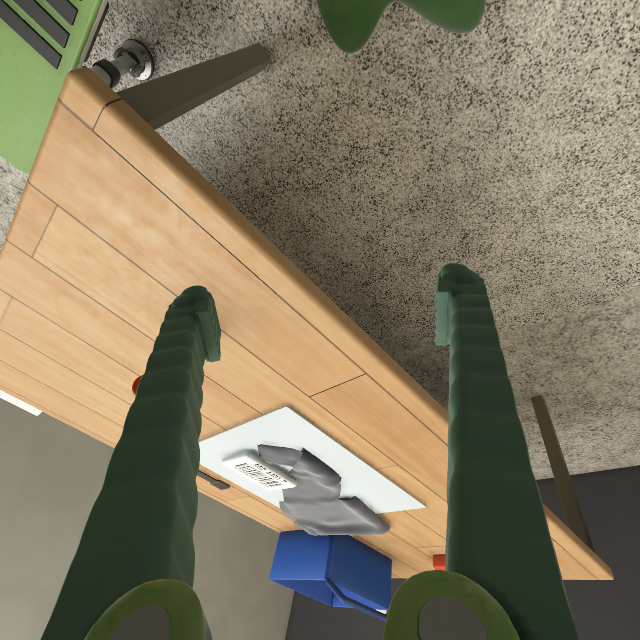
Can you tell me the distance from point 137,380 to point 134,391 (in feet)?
0.06

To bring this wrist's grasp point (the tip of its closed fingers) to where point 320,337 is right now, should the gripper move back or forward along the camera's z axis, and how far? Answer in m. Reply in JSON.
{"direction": "forward", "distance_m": 0.405}

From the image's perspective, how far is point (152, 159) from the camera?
46.6cm

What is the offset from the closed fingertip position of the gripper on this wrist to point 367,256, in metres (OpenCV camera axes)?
(0.178, -0.231, 1.106)

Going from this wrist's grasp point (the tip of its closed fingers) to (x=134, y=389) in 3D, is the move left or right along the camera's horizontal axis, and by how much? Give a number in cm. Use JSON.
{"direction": "left", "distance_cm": 30.8}

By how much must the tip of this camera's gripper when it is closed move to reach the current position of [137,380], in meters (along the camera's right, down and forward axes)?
(-0.308, 0.112, 0.353)

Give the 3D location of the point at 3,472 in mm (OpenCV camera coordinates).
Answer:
(-1785, 860, 1981)

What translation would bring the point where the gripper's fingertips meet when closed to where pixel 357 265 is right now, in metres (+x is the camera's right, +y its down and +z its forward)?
(0.144, -0.203, 1.142)

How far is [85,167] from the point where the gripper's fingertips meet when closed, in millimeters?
467

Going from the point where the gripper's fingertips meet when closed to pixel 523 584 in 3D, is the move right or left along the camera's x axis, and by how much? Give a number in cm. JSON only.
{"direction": "right", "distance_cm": 3.0}

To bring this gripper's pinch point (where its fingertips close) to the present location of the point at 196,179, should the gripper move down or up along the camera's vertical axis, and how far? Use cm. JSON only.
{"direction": "up", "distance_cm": 18.6}

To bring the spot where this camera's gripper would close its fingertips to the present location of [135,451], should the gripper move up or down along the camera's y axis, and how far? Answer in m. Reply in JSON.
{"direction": "down", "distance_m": 0.046}

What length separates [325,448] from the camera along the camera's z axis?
0.90 m

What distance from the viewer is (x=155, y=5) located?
0.94 m

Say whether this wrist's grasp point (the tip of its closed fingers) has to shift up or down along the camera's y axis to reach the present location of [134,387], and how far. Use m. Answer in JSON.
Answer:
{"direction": "down", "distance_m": 0.122}

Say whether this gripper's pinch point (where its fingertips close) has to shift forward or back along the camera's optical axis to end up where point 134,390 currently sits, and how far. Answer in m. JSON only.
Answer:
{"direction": "forward", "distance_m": 0.344}

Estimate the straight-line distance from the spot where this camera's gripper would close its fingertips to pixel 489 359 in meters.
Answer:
0.13

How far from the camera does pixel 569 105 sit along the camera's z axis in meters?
0.92
